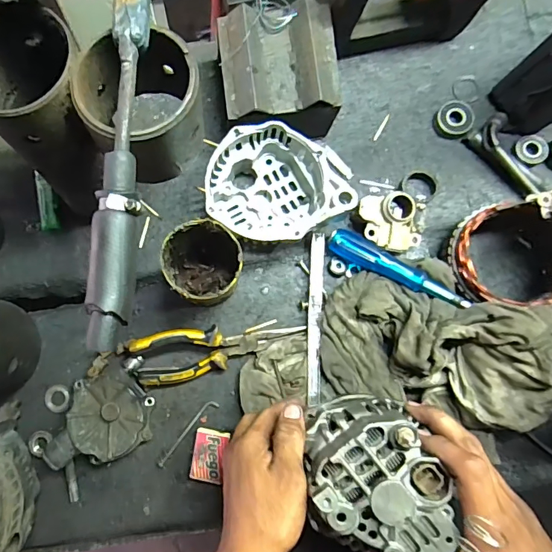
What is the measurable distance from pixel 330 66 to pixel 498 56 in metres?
0.241

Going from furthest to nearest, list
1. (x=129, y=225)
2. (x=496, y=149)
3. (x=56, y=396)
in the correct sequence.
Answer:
(x=496, y=149), (x=56, y=396), (x=129, y=225)

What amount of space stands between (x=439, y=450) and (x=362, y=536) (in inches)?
3.50

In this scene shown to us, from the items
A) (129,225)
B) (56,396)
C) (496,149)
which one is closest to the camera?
(129,225)

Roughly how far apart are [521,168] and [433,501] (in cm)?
38.8

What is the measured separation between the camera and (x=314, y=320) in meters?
0.497

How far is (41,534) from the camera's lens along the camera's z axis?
0.445 metres

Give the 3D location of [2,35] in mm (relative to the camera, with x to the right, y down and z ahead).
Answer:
(-211, -186, 312)

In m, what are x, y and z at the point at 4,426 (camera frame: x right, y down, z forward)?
(-0.285, 0.158, 0.414)

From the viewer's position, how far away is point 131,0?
27.6cm

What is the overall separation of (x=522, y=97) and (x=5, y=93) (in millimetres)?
524

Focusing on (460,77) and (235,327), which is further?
(460,77)

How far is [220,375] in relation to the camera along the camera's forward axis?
0.493m

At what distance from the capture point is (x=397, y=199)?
522 millimetres

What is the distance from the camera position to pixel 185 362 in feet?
1.609

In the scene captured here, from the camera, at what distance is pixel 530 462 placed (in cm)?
50.7

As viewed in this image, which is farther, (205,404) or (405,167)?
(405,167)

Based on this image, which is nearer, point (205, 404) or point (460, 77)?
point (205, 404)

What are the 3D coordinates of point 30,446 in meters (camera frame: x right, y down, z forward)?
(-0.276, 0.193, 0.447)

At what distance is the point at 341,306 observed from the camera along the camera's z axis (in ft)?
1.592

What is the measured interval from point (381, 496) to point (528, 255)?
35.4cm

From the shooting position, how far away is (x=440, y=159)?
0.557 meters

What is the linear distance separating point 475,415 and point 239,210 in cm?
32.1
